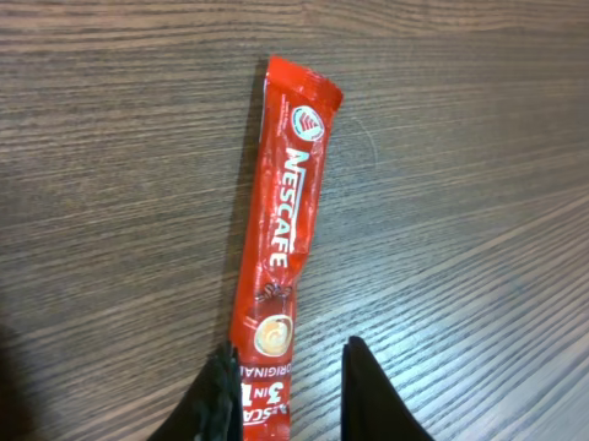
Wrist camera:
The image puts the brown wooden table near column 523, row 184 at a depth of 25.2 cm.
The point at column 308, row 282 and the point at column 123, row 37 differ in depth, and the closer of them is the point at column 123, row 37.
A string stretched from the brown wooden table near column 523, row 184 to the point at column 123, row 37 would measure 24.0 cm.
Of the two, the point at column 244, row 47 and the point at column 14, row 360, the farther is the point at column 244, row 47.
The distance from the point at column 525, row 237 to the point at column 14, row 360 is 27.5 cm.
